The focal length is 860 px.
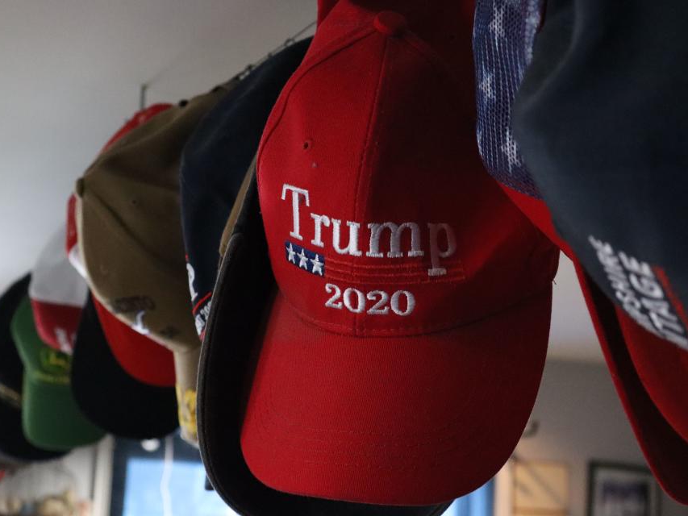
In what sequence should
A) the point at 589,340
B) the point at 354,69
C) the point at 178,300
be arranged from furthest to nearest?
the point at 589,340 > the point at 178,300 > the point at 354,69

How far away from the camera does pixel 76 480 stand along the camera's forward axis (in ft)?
11.5

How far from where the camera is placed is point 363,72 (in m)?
0.54

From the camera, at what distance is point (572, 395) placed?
3840 mm

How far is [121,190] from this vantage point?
2.81 feet

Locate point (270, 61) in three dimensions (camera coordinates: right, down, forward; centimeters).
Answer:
(-6, -16, 71)

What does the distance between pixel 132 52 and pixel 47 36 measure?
98 mm

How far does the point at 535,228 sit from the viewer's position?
1.69ft

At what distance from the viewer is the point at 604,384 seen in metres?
3.88

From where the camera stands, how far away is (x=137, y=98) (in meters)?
1.21

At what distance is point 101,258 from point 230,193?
233 mm

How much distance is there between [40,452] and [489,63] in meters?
1.51

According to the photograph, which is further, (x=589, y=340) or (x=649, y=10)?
(x=589, y=340)

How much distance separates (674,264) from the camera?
0.27m

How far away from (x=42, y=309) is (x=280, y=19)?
601 millimetres

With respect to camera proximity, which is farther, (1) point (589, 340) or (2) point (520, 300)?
(1) point (589, 340)

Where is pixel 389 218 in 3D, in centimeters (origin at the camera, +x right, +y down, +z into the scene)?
(3, -2, 53)

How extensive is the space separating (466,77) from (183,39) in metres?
0.57

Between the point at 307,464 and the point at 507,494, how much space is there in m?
3.42

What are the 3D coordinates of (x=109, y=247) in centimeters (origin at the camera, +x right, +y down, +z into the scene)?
(-23, -1, 86)

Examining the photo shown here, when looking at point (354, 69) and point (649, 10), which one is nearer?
point (649, 10)

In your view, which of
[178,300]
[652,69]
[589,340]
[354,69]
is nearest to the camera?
[652,69]

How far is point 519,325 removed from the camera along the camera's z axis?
548 millimetres
